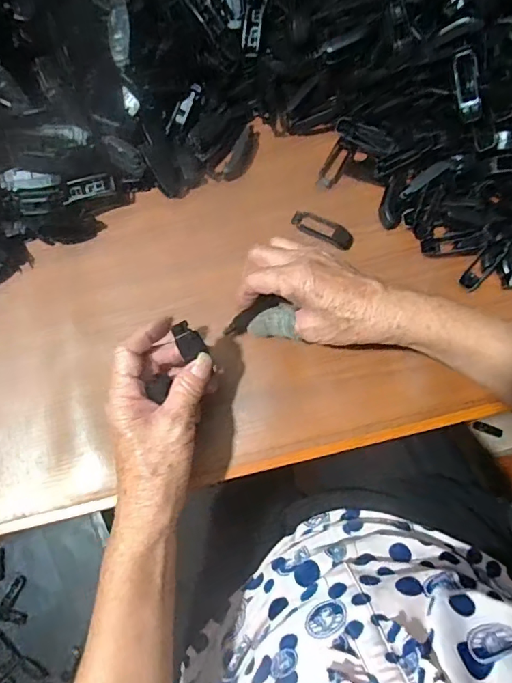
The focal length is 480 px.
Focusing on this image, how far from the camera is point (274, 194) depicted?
44.7cm

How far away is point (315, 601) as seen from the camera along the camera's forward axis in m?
0.351

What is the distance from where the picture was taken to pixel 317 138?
0.460 m

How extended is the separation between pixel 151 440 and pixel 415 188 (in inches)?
12.03

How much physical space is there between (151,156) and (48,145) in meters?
0.086

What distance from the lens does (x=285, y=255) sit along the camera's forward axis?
0.374 metres

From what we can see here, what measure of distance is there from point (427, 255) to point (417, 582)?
10.67 inches

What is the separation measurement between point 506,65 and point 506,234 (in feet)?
0.446

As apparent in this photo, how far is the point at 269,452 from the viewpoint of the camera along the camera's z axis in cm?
39.0

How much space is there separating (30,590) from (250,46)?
990 millimetres

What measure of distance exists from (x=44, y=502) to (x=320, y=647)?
0.230 metres

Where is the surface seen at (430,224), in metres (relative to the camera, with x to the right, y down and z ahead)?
(0.155, -0.104, 0.425)

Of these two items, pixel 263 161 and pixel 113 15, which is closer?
pixel 113 15

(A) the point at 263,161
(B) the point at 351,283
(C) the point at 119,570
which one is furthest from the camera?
(A) the point at 263,161

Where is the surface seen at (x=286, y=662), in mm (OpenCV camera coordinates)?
(20, 210, 313)

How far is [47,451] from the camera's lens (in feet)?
1.278

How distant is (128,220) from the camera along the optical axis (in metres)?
0.438

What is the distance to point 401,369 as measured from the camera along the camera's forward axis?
1.361ft

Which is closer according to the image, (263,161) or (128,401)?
(128,401)

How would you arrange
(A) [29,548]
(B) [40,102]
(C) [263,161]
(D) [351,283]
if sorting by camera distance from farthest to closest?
1. (A) [29,548]
2. (C) [263,161]
3. (B) [40,102]
4. (D) [351,283]

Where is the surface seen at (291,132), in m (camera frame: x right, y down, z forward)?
(0.034, -0.201, 0.459)

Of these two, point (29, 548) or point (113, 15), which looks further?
point (29, 548)

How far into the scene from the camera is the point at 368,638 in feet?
0.985
